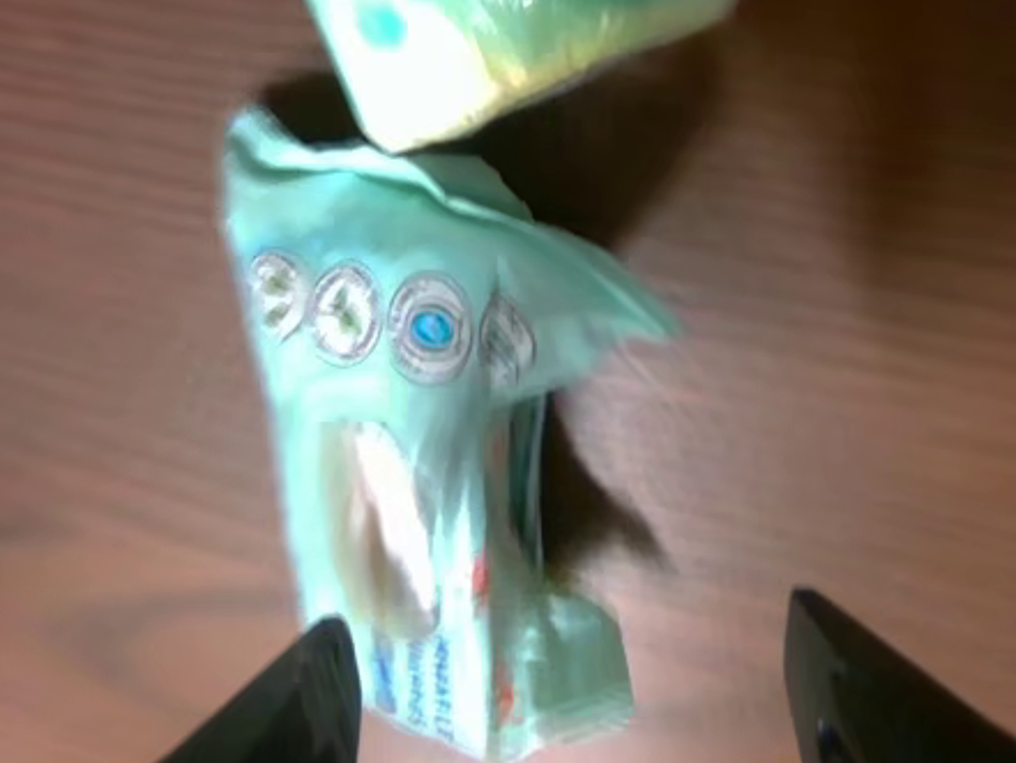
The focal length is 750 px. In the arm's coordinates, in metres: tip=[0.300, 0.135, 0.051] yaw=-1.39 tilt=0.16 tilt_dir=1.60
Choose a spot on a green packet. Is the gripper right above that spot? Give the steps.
Green packet: at (434, 310)
Spot straight below the gripper: (596, 448)
Gap right in the picture ≈ -0.019 m
Gap up in the picture ≈ 0.038 m
Picture right, in the arm's axes = (cos(yaw), sin(yaw)) = (cos(-1.39), sin(-1.39)) = (0.180, -0.984)
Picture up, in the arm's axes = (-sin(yaw), cos(yaw)) = (0.984, 0.180)
Move = gap right × picture right + gap up × picture up = -0.019 × (0.180, -0.984) + 0.038 × (0.984, 0.180) = (0.034, 0.026) m
New position = tip + move = (0.300, 0.135) + (0.034, 0.026) = (0.334, 0.161) m
Distance to move = √(0.034² + 0.026²) = 0.043 m
Lined up (within 0.02 m)? 0.043 ≥ 0.02, so no
